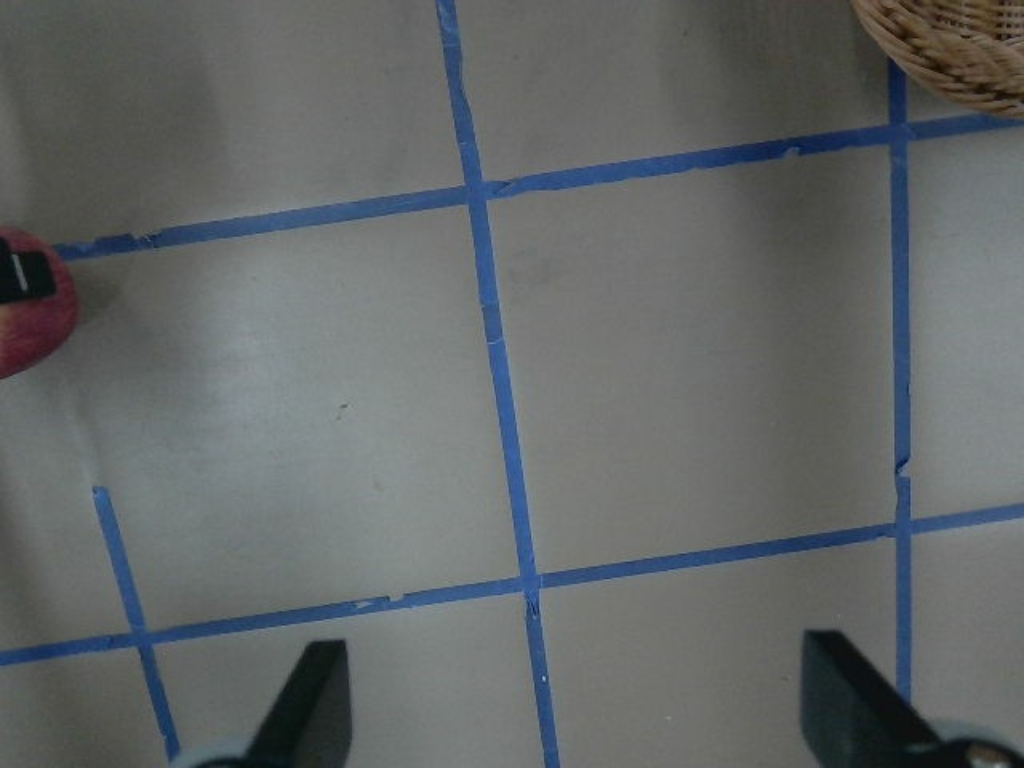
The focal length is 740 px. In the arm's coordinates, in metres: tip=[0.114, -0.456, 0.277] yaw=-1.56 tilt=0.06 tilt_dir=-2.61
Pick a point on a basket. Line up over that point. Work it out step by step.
Basket: at (957, 47)
Where the gripper would land: (521, 403)
Error right in the image ≈ 0.221 m
Error up in the image ≈ 0.183 m
Image right, in the arm's axes = (cos(yaw), sin(yaw)) = (cos(-1.56), sin(-1.56)) = (0.011, -1.000)
Image up, in the arm's axes = (-sin(yaw), cos(yaw)) = (1.000, 0.011)
Move = error right · image right + error up · image up = 0.221 · (0.011, -1.000) + 0.183 · (1.000, 0.011) = (0.185, -0.219) m
Target = tip + move = (0.114, -0.456) + (0.185, -0.219) = (0.299, -0.675) m
Distance to move = √(0.185² + (-0.219)²) = 0.287 m
Lined up to begin with (within 0.02 m)? 0.287 ≥ 0.02, so no
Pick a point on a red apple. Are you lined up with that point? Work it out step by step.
Red apple: at (37, 327)
Where the gripper would land: (521, 403)
Error right in the image ≈ -0.235 m
Error up in the image ≈ 0.058 m
Image right, in the arm's axes = (cos(yaw), sin(yaw)) = (cos(-1.56), sin(-1.56)) = (0.011, -1.000)
Image up, in the arm's axes = (-sin(yaw), cos(yaw)) = (1.000, 0.011)
Move = error right · image right + error up · image up = -0.235 · (0.011, -1.000) + 0.058 · (1.000, 0.011) = (0.055, 0.236) m
Target = tip + move = (0.114, -0.456) + (0.055, 0.236) = (0.169, -0.220) m
Distance to move = √(0.055² + 0.236²) = 0.242 m
Lined up (within 0.02 m)? 0.242 ≥ 0.02, so no
